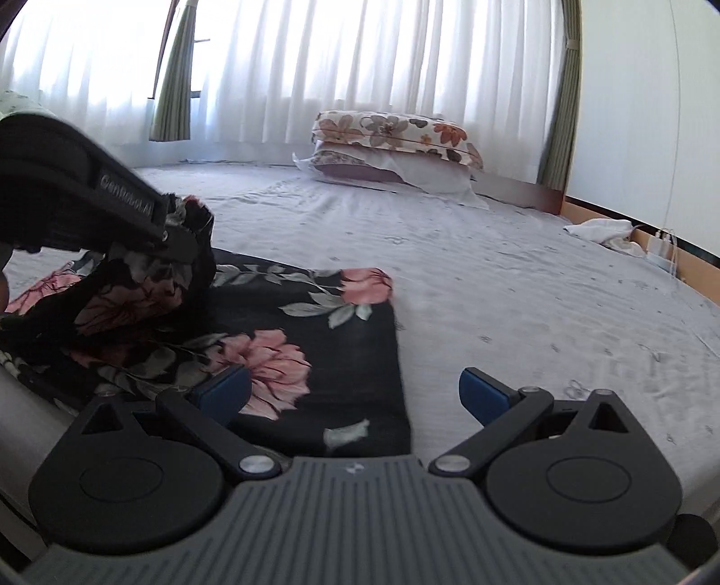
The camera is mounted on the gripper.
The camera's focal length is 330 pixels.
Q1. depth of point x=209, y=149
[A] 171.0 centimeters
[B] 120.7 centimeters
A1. [A]

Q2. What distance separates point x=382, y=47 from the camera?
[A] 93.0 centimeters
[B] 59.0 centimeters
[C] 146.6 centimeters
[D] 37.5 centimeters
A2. [C]

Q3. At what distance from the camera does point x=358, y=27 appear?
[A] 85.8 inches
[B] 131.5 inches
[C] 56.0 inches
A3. [C]

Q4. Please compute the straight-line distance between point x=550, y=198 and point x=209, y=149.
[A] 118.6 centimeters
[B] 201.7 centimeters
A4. [B]

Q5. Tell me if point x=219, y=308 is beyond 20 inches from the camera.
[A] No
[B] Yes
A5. [A]

